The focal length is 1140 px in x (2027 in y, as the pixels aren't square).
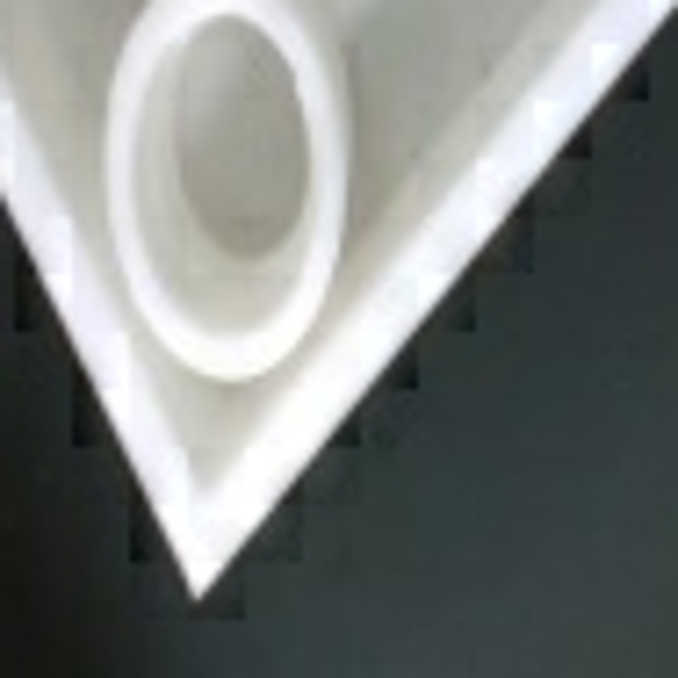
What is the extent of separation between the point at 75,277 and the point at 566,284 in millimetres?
79

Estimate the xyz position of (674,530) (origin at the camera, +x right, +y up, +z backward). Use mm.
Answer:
(58, -19, -192)

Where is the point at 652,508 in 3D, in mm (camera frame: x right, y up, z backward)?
(54, -16, -192)

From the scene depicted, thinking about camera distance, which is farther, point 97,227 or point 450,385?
point 450,385

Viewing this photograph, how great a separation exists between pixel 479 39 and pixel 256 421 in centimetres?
5.1

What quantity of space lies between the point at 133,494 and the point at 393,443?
0.044 meters

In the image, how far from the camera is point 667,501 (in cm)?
19.1

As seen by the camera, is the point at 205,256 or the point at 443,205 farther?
the point at 205,256

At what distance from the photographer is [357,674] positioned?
0.198 m

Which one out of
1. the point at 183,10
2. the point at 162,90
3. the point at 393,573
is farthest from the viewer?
the point at 393,573

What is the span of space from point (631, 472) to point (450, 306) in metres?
0.035

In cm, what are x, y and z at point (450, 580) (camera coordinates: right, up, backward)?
(1.9, -2.3, -19.5)

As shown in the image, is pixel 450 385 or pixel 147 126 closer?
pixel 147 126

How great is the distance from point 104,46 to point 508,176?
0.066 meters

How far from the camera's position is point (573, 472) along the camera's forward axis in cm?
19.1

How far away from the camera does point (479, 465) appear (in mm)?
191

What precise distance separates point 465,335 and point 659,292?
0.107ft

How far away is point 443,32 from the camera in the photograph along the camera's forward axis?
0.589 ft

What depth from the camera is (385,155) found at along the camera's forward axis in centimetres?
18.3

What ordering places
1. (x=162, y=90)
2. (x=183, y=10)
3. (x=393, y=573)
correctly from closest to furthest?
1. (x=183, y=10)
2. (x=162, y=90)
3. (x=393, y=573)

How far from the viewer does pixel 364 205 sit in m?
0.184

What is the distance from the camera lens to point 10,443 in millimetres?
193

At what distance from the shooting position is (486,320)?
0.187 metres
